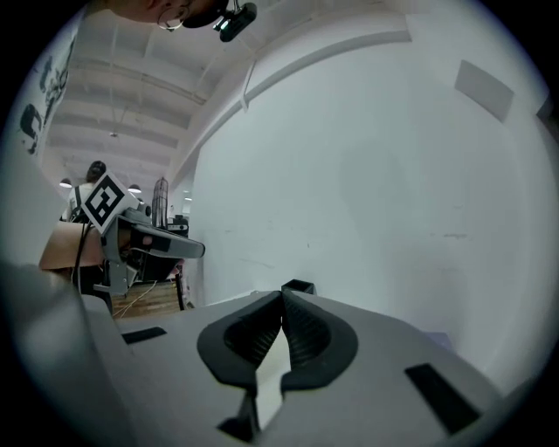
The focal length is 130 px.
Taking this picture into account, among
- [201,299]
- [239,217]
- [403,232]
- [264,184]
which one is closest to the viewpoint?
[403,232]

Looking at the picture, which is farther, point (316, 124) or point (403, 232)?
point (316, 124)

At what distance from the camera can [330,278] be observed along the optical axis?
16.43 inches

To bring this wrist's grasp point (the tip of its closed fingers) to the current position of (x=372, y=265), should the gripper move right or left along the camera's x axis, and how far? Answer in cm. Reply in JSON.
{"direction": "right", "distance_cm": 28.0}

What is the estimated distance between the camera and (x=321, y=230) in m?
0.456

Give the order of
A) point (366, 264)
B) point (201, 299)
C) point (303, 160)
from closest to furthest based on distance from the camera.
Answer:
point (366, 264) < point (303, 160) < point (201, 299)

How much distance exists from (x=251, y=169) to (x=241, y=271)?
60.3 cm

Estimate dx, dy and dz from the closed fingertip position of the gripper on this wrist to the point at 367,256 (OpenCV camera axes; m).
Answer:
(0.267, 0.048, 0.246)

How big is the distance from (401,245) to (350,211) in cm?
18.5

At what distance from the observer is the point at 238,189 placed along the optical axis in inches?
31.98

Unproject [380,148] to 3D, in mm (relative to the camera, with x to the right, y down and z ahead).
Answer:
(326, -245, 341)

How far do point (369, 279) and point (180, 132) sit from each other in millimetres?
4661

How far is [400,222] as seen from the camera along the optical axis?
302 millimetres

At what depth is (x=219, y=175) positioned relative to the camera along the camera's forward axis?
1.035 metres

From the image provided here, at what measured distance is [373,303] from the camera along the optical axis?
0.319m

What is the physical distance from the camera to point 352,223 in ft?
1.283

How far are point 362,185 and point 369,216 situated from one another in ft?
0.343

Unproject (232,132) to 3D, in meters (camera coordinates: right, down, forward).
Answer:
(-0.430, -0.802, 0.993)

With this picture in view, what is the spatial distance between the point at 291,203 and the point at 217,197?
73.3cm

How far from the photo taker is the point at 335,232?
1.388 ft

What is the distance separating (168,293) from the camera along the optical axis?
160.1 cm

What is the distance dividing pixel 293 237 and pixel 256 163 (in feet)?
1.611

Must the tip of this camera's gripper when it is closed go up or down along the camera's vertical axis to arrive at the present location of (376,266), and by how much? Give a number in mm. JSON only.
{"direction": "down", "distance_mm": 78}

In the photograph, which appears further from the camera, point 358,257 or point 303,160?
point 303,160

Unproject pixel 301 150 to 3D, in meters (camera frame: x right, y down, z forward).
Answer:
(0.090, -0.320, 0.536)

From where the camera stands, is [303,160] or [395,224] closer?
[395,224]

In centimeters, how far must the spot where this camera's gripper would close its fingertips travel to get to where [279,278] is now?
48.0
